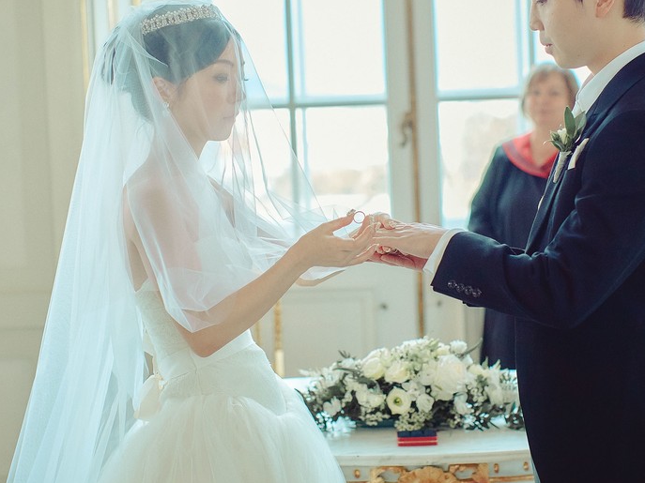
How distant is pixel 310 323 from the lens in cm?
376

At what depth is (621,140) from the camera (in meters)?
1.40

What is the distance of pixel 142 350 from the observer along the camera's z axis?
6.42 ft

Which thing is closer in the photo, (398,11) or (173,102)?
(173,102)

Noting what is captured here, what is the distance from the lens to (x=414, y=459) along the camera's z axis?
217cm

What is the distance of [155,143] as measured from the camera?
1829 mm

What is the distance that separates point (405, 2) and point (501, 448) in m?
2.20

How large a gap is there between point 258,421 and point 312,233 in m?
0.42

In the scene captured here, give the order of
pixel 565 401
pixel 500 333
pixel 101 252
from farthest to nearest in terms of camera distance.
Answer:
1. pixel 500 333
2. pixel 101 252
3. pixel 565 401

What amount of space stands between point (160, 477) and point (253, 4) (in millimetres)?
2530

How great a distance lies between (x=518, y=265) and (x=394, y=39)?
247 cm

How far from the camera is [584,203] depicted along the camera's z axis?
141cm

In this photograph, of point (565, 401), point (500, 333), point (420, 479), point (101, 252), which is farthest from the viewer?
point (500, 333)

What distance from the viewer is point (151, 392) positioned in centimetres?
194

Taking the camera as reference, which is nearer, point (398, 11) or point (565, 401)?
point (565, 401)

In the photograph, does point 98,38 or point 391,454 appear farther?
point 98,38

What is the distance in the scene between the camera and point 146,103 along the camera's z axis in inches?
73.1

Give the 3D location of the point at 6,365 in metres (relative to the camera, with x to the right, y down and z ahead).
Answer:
(-1.23, 0.48, 3.44)

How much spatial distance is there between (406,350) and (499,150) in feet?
3.92

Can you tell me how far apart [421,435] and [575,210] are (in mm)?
1031

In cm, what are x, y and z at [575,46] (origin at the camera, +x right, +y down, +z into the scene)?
(46, -35, 156)

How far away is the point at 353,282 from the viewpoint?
3775mm

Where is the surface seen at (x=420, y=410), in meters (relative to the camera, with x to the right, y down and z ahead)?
(0.26, 0.45, 2.29)
